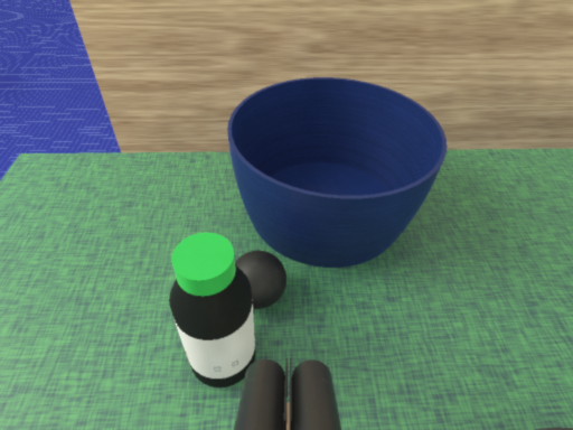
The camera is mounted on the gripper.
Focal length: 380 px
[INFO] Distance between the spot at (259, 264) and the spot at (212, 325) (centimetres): 7.8 centimeters
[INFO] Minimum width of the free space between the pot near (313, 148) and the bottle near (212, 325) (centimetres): 6.1 centimeters
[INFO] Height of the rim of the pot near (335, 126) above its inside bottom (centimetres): 8.9 centimeters
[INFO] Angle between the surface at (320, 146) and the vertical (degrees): 14°
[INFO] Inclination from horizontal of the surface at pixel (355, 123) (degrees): 82°
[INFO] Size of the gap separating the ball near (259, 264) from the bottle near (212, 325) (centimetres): 0.9 centimeters
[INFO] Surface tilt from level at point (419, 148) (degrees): 84°
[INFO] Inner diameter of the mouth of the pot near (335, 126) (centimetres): 16.6 centimeters
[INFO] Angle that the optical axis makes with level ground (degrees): 45°
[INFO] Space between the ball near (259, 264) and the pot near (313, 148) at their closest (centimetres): 1.6 centimeters
